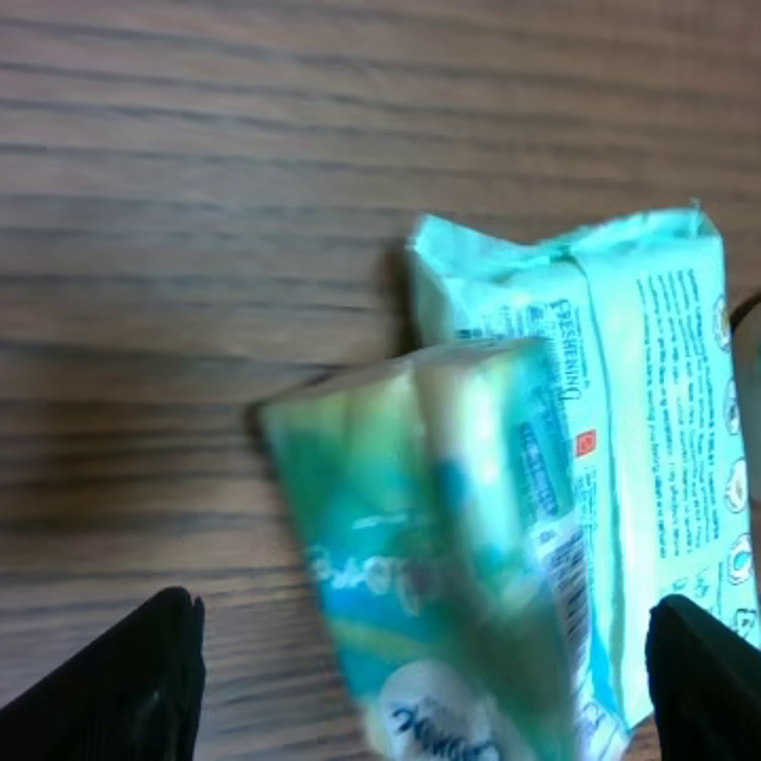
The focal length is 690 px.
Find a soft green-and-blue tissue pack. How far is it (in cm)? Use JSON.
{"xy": [609, 288], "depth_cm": 13.5}
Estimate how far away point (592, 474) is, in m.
0.142
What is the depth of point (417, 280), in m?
0.133
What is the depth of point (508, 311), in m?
0.129
